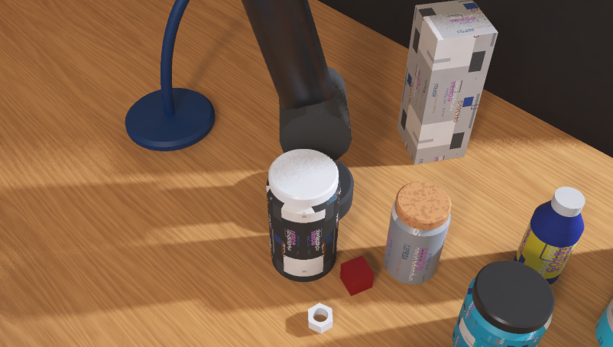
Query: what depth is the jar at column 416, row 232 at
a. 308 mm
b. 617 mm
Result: b
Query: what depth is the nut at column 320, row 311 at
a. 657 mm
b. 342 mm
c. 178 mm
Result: a
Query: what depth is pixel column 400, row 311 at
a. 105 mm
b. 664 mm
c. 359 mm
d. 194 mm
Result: b
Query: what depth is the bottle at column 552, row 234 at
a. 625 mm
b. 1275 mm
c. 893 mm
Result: a
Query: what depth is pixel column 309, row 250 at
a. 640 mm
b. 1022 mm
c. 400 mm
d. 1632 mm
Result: a
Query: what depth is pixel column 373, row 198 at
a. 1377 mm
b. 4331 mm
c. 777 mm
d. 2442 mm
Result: c
